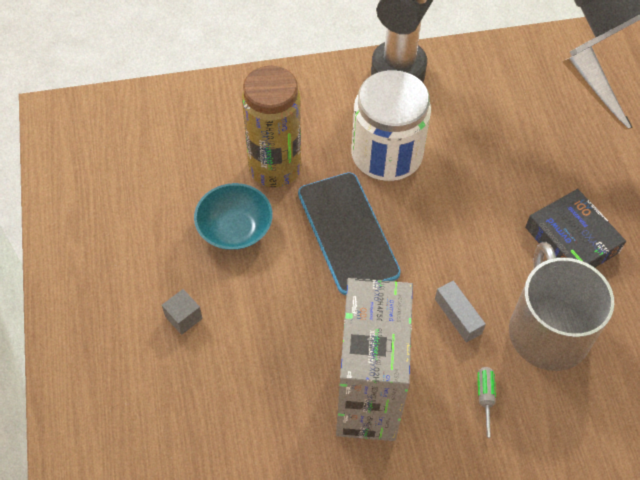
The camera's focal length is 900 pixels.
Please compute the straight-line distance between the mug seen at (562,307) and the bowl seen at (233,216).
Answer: 0.382 m
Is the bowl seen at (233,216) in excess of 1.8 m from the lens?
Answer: no
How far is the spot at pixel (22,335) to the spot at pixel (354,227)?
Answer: 0.658 m
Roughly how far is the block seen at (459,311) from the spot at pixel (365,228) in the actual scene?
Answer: 0.149 m
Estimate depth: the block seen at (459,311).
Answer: 0.958 m
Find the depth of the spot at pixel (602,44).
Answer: 1.191 m
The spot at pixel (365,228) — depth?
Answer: 1.030 m
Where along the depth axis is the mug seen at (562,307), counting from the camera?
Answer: 0.985 m
